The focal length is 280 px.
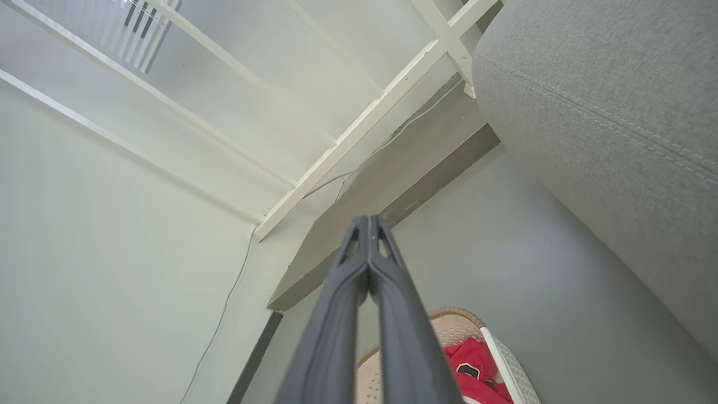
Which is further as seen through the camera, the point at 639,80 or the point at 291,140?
the point at 291,140

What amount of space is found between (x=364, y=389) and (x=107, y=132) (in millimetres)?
915

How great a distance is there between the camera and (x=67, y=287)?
0.693 m

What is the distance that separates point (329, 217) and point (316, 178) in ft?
0.679

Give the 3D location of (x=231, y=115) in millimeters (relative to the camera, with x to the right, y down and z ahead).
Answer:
(-436, -293, 923)

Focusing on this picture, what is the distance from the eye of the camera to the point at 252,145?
38.89 inches

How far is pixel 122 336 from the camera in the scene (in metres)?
0.760

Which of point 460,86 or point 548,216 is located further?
point 460,86

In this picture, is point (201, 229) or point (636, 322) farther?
point (201, 229)

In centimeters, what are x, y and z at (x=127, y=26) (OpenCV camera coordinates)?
(-65.5, -49.6, 73.2)

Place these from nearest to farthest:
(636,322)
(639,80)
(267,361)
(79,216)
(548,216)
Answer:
(639,80), (636,322), (548,216), (79,216), (267,361)

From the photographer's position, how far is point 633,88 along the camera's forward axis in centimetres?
16.8

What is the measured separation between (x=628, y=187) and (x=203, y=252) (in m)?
1.004

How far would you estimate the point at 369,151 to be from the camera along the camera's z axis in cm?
102.7

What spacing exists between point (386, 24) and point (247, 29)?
16.72 inches

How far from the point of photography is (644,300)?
343 mm

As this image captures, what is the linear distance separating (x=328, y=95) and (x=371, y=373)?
832 mm

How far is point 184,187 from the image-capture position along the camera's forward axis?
2.813 ft

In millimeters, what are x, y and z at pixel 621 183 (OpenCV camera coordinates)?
(186, -13, 188)

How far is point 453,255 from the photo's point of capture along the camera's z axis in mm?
608

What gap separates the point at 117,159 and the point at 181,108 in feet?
0.901

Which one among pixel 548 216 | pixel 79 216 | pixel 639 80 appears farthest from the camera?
pixel 79 216

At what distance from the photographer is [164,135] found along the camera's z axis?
0.827 m
